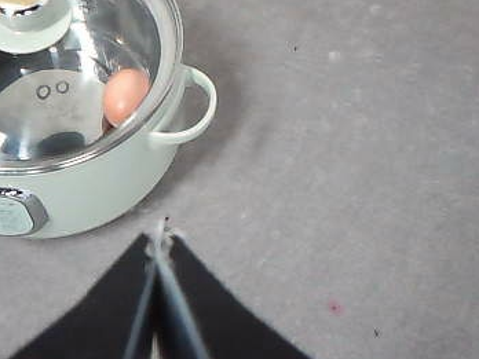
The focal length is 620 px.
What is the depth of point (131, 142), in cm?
44.8
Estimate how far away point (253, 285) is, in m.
0.522
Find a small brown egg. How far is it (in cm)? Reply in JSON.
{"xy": [127, 88], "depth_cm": 52.2}
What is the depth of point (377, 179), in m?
0.574
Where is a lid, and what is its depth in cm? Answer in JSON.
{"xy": [4, 47], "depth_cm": 44.2}
